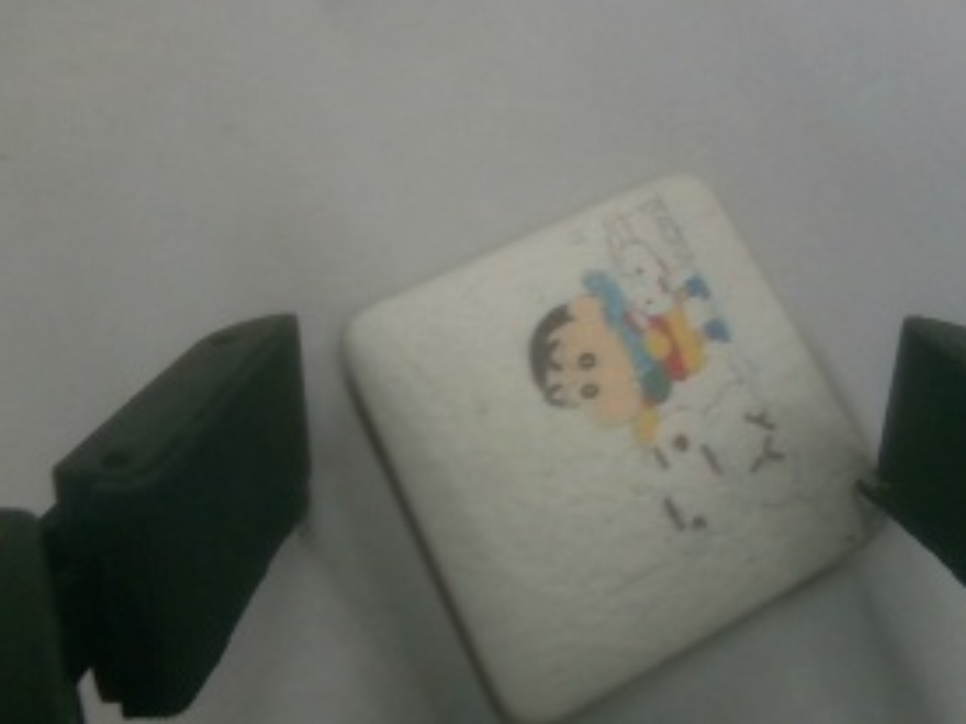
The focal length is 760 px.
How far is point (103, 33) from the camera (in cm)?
12.2
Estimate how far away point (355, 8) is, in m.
0.126
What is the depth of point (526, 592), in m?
0.101
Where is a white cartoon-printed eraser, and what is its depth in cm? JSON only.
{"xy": [624, 452], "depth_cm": 10.6}
